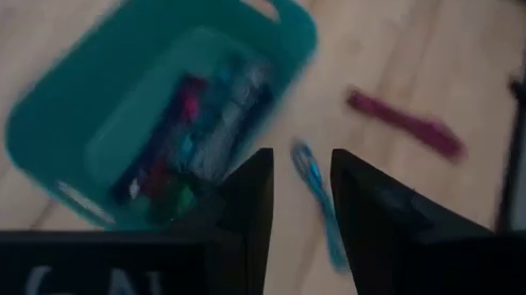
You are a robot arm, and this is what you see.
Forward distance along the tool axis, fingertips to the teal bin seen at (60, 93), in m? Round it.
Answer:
0.21
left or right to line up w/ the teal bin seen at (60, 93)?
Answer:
left
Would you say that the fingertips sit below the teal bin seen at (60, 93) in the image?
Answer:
yes
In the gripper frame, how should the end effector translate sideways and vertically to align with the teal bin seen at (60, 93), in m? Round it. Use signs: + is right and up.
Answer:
-0.21, -0.04
